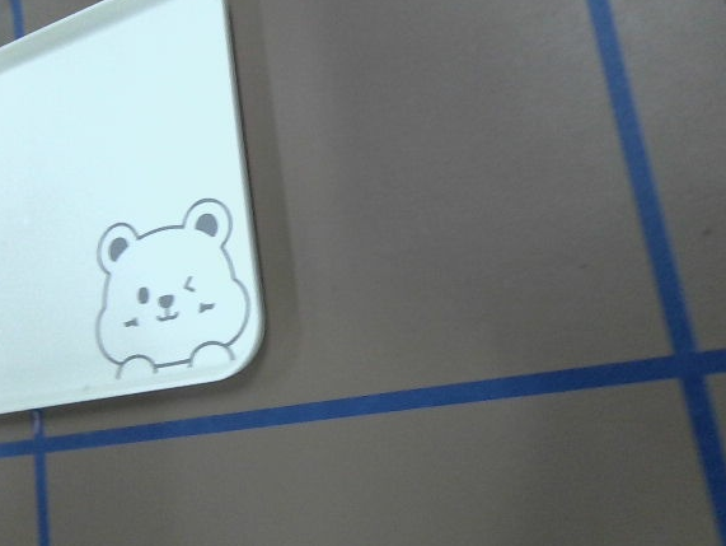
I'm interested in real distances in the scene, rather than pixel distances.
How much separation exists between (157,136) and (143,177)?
0.03 metres

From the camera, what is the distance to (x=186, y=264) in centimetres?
36.8

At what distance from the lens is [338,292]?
326 millimetres

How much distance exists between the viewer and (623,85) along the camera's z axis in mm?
279

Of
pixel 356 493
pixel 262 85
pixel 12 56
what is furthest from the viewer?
pixel 12 56

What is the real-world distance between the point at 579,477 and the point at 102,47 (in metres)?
0.41

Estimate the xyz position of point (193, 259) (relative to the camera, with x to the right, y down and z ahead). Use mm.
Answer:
(-105, -9, 366)

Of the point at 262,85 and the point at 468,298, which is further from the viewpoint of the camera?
the point at 262,85

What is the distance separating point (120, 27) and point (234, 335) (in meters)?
0.24

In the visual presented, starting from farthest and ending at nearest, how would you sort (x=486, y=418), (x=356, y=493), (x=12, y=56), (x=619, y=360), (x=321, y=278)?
(x=12, y=56)
(x=321, y=278)
(x=356, y=493)
(x=486, y=418)
(x=619, y=360)

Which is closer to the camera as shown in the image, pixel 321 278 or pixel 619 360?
pixel 619 360

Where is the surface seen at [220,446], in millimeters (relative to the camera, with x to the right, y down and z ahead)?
(-83, 101, 344)

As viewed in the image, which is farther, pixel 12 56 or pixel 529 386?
pixel 12 56

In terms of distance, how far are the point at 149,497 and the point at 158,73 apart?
0.27 metres

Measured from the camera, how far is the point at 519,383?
282 mm

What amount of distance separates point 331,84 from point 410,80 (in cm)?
4.9

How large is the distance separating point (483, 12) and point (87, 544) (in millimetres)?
399

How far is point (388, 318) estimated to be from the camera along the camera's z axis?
0.31 meters

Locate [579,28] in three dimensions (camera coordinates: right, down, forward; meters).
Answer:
(0.107, -0.121, 0.290)

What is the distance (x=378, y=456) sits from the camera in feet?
1.00

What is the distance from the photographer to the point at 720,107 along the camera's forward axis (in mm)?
261

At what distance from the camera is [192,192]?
14.66 inches

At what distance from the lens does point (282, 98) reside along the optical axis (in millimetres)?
354
